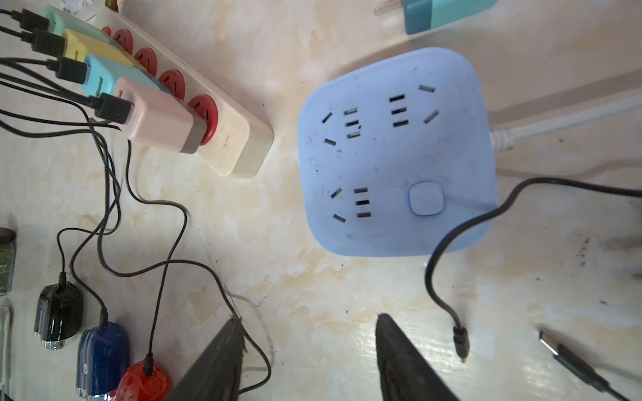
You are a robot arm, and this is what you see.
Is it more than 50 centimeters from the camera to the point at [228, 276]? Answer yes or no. no
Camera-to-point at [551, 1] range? 12.8 centimeters
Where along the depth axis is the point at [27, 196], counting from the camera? 38.4 centimeters
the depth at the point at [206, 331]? 22.6 centimeters
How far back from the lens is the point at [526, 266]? 13.5 centimeters
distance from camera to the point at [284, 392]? 19.4 centimeters
